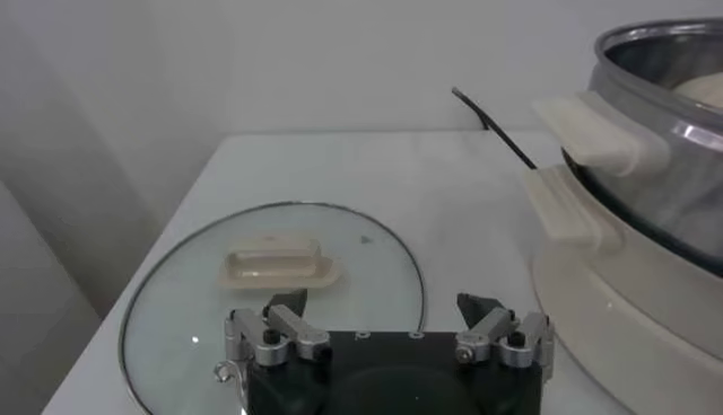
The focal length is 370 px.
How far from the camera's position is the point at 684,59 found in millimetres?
298

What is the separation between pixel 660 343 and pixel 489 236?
8.08 inches

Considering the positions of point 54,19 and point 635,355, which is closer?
point 635,355

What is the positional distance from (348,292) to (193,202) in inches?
9.99

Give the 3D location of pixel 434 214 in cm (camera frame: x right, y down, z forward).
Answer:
(8.5, 0.7, 44.8)

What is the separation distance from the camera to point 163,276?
369 mm

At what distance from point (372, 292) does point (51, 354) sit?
0.592m

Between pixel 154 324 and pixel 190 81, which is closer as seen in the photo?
pixel 154 324

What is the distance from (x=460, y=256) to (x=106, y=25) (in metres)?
0.576

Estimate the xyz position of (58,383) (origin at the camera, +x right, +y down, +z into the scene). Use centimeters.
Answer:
(-50.7, 29.0, 61.1)

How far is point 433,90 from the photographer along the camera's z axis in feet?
1.942

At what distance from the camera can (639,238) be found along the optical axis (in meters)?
0.209

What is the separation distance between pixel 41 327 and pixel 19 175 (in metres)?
0.280

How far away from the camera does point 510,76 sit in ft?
1.913

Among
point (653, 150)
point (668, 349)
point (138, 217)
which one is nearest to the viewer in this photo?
point (653, 150)

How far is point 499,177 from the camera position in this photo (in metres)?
0.511

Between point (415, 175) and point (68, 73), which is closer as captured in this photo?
point (415, 175)

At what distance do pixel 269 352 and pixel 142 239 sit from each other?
2.407ft

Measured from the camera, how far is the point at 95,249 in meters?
0.765

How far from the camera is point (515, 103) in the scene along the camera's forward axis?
2.005ft

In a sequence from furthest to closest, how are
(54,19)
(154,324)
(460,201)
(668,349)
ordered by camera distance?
(54,19), (460,201), (154,324), (668,349)

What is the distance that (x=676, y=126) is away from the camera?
185 mm

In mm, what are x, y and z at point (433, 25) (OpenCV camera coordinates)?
(101, -265, 534)
